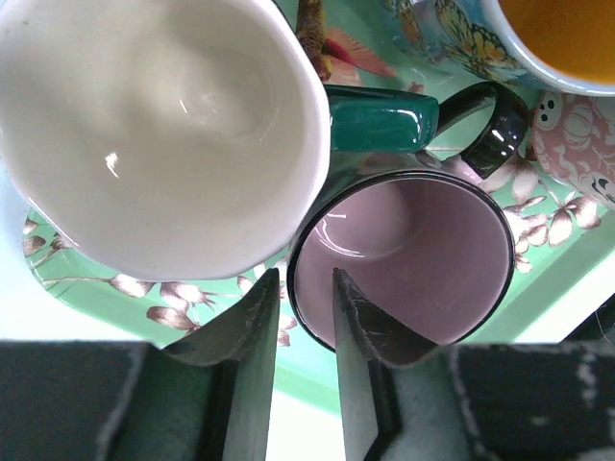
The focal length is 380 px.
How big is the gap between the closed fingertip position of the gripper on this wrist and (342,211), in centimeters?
8.6

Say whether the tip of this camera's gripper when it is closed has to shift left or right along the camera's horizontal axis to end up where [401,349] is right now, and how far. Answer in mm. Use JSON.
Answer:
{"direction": "right", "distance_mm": 20}

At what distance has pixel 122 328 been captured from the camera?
9.62 inches

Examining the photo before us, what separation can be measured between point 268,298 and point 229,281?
0.141 meters

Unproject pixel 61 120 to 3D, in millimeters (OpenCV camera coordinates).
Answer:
(-72, -33, 107)

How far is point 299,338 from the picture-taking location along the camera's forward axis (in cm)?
27.2

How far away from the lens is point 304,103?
9.5 cm

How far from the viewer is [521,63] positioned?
89 millimetres

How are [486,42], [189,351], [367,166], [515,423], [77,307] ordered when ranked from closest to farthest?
[515,423], [189,351], [486,42], [367,166], [77,307]

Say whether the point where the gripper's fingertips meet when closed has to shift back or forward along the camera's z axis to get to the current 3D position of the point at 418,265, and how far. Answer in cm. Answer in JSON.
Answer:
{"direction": "forward", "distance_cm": 5.5}

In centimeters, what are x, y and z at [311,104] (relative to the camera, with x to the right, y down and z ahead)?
(0.0, -3.2, 9.3)

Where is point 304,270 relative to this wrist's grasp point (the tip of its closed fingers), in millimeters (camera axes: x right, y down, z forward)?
(-1, -1, 18)

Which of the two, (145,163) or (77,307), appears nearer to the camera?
(145,163)

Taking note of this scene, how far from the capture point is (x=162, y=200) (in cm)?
13.1

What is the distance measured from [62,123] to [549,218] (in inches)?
10.20

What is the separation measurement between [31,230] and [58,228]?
0.141 metres

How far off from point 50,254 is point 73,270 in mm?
16

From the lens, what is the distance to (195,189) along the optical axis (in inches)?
5.65

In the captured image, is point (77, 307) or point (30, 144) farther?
point (77, 307)

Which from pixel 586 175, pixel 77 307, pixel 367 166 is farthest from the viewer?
pixel 77 307

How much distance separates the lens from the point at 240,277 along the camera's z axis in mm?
246

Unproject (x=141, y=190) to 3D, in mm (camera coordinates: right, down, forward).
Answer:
(-58, -15, 129)

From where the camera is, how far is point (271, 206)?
118 millimetres

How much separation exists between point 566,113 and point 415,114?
0.378ft

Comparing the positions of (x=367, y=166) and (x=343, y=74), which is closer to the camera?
(x=367, y=166)

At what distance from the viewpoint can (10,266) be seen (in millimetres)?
239

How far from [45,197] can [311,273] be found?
10.8cm
